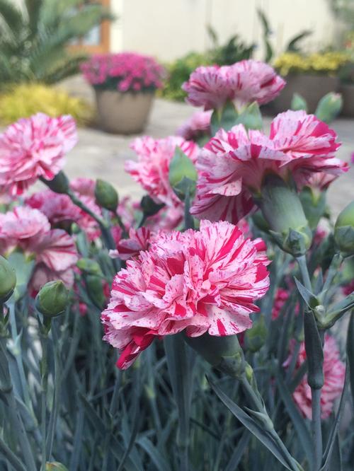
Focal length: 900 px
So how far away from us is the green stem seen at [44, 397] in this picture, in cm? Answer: The green stem seen at [44, 397] sits about 36.9 cm away.
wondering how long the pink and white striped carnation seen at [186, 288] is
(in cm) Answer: Approximately 6.5 cm.
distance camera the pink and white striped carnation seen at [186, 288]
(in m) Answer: Somewhere near 0.324 m.
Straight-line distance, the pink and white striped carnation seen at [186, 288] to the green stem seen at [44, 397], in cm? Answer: 8.7 cm or so.
